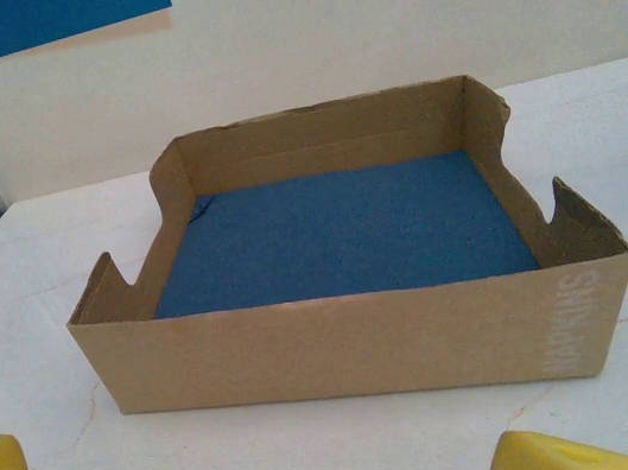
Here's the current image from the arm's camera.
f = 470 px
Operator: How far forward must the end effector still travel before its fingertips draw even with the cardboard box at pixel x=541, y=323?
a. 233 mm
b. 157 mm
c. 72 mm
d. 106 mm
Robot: c
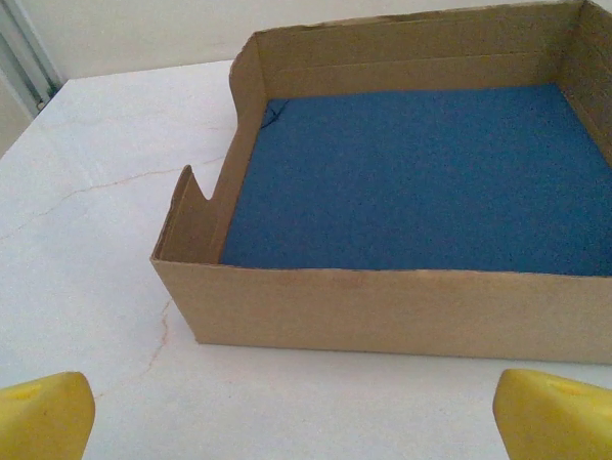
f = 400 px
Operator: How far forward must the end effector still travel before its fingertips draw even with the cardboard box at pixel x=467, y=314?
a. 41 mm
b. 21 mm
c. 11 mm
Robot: a
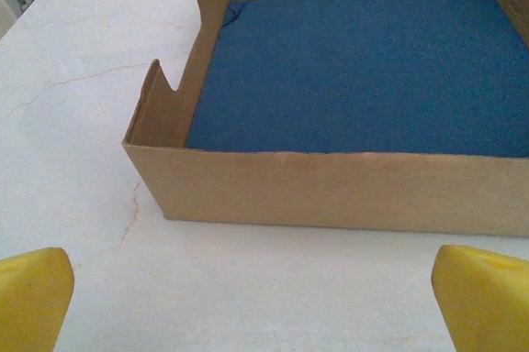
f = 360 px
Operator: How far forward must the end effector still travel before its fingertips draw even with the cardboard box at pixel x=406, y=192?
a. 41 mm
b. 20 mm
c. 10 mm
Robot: a
